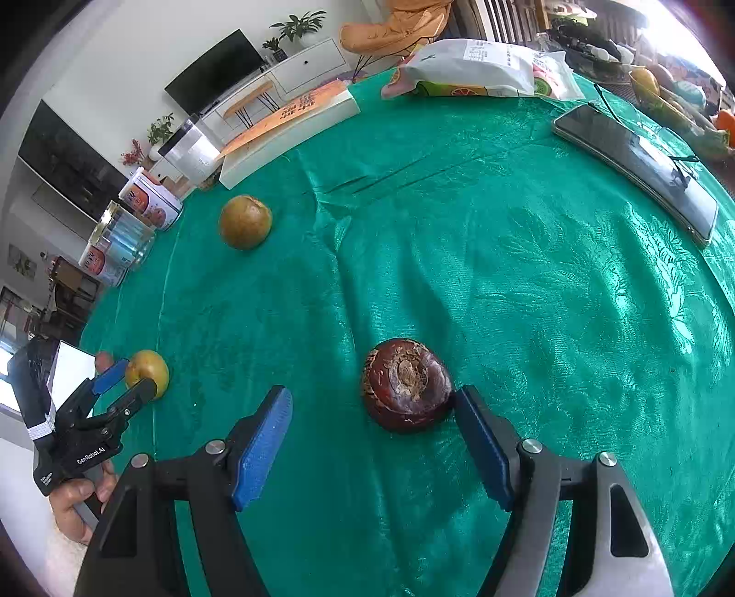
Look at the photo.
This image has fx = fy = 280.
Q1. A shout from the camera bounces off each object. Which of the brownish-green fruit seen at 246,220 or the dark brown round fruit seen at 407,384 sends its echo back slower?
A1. the brownish-green fruit

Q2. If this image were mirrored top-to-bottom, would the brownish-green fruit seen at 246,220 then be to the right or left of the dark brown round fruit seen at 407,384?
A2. left

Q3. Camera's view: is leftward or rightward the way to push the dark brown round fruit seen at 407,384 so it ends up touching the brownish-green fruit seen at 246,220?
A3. leftward

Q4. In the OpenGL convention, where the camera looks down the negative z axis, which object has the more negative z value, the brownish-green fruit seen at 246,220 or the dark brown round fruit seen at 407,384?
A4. the brownish-green fruit

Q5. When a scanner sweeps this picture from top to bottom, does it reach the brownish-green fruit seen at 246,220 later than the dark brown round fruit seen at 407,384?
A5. no

